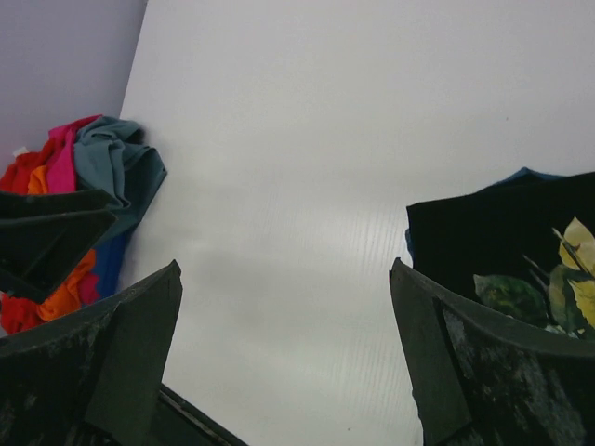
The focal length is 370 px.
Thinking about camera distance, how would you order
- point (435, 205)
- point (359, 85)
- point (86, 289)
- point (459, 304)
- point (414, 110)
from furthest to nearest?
1. point (86, 289)
2. point (359, 85)
3. point (414, 110)
4. point (435, 205)
5. point (459, 304)

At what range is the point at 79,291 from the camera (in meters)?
0.568

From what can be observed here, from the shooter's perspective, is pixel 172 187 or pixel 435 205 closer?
pixel 435 205

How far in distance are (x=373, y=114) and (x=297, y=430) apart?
1.062ft

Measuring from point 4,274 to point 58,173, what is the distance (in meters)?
0.359

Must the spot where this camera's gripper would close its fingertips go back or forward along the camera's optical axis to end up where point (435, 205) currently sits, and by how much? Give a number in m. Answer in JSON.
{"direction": "forward", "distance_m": 0.124}

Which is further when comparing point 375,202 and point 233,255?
point 233,255

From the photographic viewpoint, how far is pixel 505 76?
0.969 feet

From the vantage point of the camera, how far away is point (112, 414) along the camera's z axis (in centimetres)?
9.4

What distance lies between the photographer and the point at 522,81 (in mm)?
286

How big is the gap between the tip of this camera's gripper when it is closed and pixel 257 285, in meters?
0.285

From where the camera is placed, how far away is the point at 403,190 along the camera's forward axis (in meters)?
0.333

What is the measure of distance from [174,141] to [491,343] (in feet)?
2.018

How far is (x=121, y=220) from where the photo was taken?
1.982ft

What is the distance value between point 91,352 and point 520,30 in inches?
14.34

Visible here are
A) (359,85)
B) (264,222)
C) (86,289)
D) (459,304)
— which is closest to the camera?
(459,304)

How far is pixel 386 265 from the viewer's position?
331mm

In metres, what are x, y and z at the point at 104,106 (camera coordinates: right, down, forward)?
(-0.434, -0.263, 0.802)

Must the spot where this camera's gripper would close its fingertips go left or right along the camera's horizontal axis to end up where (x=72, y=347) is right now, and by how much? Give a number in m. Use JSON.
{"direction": "left", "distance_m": 0.043}

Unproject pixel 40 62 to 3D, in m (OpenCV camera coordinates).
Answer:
(-0.507, -0.317, 0.704)

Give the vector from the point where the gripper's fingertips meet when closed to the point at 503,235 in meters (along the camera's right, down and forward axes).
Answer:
(0.140, -0.013, 0.089)

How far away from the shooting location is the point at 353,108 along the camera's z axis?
0.387 meters

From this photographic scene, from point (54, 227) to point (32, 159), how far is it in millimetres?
462

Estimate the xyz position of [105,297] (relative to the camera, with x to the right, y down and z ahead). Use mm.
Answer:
(-331, 124, 617)

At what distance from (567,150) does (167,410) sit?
1.718ft

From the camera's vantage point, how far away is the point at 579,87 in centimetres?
26.2
